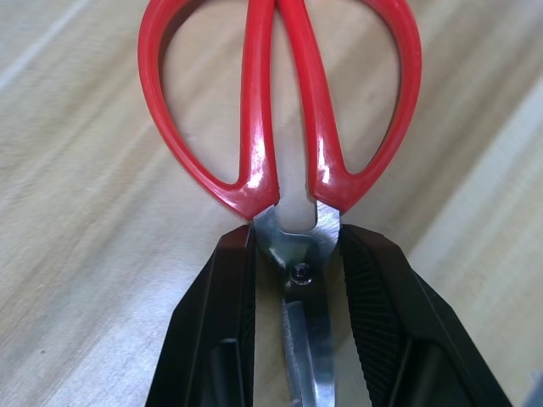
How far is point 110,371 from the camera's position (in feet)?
0.306

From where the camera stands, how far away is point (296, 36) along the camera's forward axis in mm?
105

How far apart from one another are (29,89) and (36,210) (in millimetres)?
40

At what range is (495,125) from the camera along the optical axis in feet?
0.373

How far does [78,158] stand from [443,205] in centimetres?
11.7

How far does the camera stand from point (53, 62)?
4.24 inches

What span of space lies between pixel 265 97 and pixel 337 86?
0.027 meters

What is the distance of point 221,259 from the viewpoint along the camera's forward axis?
0.248 feet

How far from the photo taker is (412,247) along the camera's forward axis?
10.6 cm

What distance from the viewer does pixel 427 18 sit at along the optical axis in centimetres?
11.7

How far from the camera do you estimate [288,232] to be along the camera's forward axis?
0.095 m

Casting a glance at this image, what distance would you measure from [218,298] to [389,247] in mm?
41

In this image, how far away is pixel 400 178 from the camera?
0.109m

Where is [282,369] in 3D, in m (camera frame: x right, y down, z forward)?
(0.003, 0.049, 0.097)

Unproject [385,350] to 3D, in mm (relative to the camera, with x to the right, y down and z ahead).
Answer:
(22, 29, 65)

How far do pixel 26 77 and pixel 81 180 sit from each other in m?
0.039

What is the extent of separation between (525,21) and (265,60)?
0.097 meters

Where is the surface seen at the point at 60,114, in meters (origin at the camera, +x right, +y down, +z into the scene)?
(-0.067, -0.028, 0.105)
